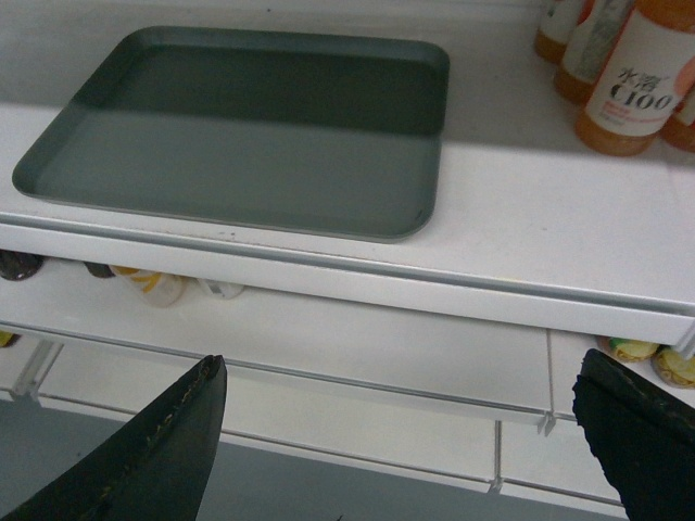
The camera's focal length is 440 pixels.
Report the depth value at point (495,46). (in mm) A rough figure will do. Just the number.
447
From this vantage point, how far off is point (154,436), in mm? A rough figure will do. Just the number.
72
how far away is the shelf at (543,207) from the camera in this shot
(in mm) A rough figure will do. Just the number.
333
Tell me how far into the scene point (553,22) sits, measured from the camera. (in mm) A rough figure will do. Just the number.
401
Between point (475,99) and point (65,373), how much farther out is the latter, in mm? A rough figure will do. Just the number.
444
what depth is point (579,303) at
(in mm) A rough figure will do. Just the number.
293
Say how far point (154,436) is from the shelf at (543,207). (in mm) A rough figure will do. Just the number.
325
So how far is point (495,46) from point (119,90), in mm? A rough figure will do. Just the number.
386
